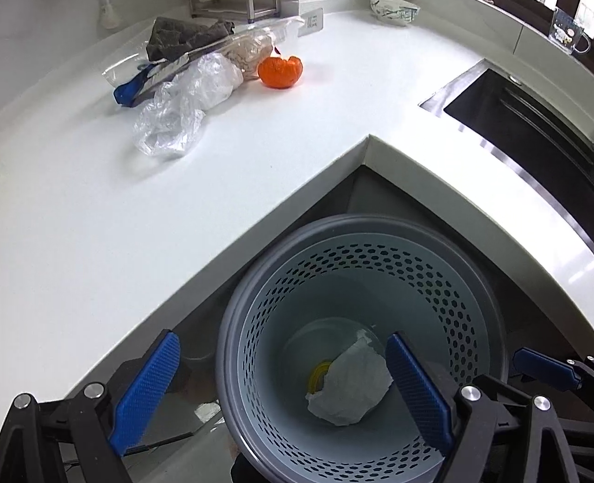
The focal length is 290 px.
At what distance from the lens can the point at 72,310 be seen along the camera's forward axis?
0.14m

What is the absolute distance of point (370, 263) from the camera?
0.32 meters

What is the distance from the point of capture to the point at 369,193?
29.5 cm

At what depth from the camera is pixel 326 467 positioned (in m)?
0.21

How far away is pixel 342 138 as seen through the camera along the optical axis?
0.743 feet

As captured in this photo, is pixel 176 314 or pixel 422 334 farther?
pixel 422 334

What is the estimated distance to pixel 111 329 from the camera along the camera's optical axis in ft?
0.45

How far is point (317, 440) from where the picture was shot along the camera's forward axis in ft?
0.95

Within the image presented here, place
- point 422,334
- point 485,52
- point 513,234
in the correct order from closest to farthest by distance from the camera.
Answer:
point 513,234 → point 422,334 → point 485,52

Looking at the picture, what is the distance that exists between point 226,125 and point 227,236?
11.9cm

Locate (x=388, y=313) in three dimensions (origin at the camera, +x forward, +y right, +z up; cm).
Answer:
(38.6, 13.2, -10.2)

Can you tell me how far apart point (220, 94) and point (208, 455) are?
960 mm

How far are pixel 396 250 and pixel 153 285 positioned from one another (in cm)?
23.5

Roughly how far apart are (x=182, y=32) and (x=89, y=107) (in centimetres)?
16.9

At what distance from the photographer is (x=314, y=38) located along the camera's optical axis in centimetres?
36.9

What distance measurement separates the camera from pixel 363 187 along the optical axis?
0.29 metres

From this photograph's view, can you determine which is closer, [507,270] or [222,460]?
[507,270]

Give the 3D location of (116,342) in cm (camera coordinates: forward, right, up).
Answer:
(13.3, -10.5, -5.8)

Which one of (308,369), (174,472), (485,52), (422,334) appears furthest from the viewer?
(174,472)

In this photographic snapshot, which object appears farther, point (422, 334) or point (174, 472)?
point (174, 472)

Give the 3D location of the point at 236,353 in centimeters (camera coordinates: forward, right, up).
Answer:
(21.0, -4.8, -8.9)

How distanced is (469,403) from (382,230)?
8.43 inches

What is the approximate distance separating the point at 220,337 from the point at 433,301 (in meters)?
0.24
